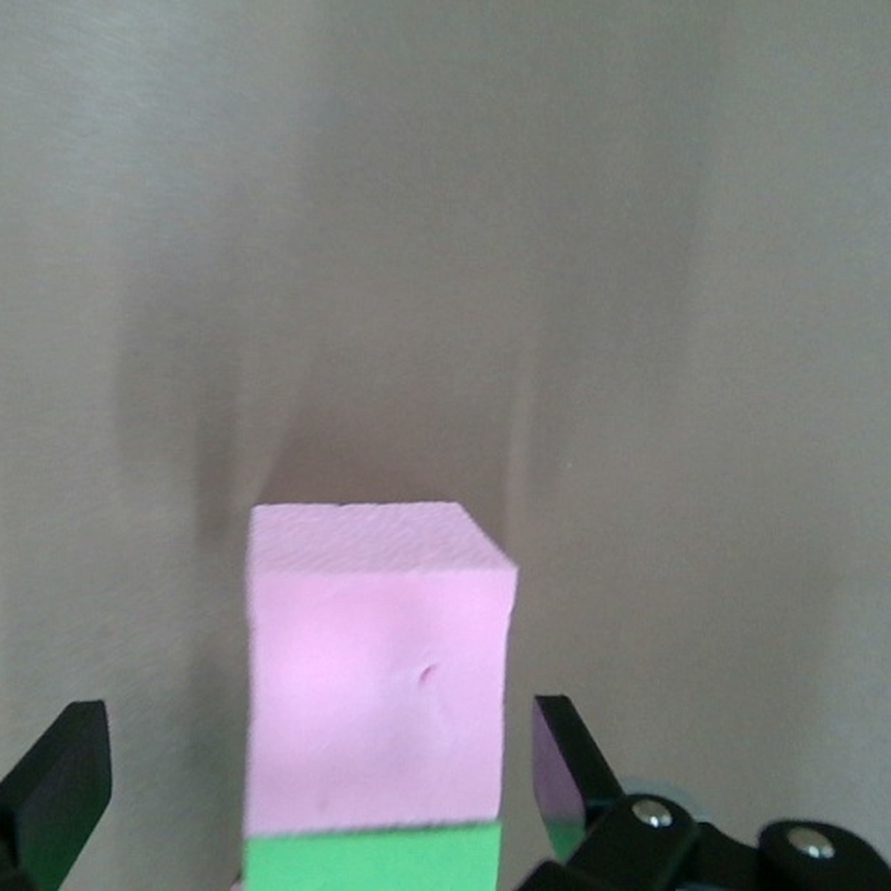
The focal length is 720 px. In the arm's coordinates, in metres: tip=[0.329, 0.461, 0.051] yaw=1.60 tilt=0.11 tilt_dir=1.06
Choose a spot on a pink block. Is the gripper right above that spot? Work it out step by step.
Pink block: at (377, 602)
Going straight down, the gripper lands at: (320, 709)
Gap right in the picture ≈ 0.013 m
Gap up in the picture ≈ 0.028 m
Picture right, in the arm's axes = (cos(yaw), sin(yaw)) = (cos(1.60), sin(1.60)) = (-0.029, 1.000)
Picture up, in the arm's axes = (-sin(yaw), cos(yaw)) = (-1.000, -0.029)
Move = gap right × picture right + gap up × picture up = 0.013 × (-0.029, 1.000) + 0.028 × (-1.000, -0.029) = (-0.028, 0.012) m
New position = tip + move = (0.329, 0.461) + (-0.028, 0.012) = (0.301, 0.473) m
Distance to move = √((-0.028)² + 0.012²) = 0.030 m
Lined up (within 0.02 m)? 0.030 ≥ 0.02, so no
